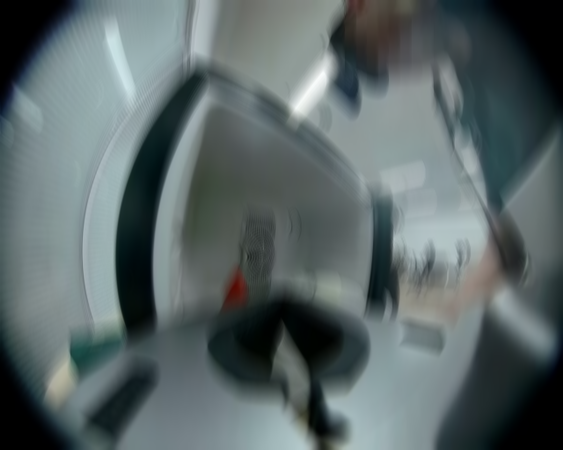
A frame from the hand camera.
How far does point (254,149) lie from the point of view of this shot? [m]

0.140 m

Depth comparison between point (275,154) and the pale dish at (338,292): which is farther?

the pale dish at (338,292)

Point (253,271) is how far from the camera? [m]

0.313 m

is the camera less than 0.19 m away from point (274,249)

no

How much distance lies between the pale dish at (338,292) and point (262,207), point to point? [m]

0.268 m

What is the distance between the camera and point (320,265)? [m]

0.387 m

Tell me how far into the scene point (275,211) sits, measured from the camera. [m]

0.368 m

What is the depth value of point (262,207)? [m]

0.340 m

